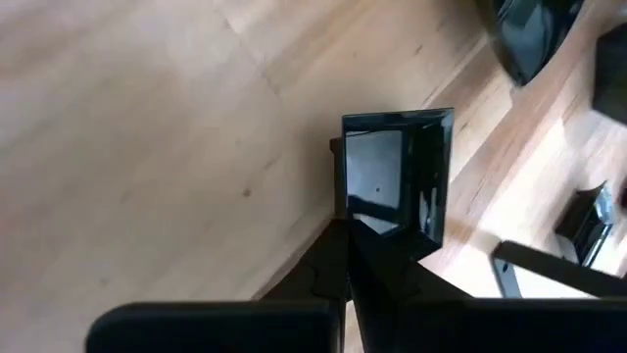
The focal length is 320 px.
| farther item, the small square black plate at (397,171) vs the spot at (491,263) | the spot at (491,263) |
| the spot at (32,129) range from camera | 7.3 cm |
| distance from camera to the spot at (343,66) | 11.5 cm |
